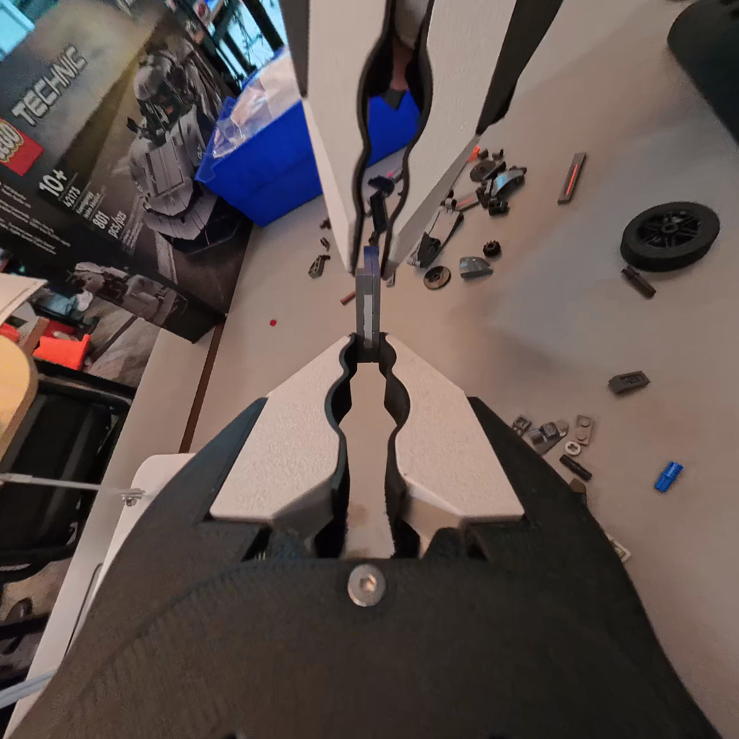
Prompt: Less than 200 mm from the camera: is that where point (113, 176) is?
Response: No

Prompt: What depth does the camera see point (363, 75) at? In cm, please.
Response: 10.6

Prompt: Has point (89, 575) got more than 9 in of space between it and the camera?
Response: Yes

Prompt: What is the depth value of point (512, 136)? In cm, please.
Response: 29.9

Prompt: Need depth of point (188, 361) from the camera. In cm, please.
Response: 43.5

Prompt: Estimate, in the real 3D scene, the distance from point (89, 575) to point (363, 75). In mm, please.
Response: 525

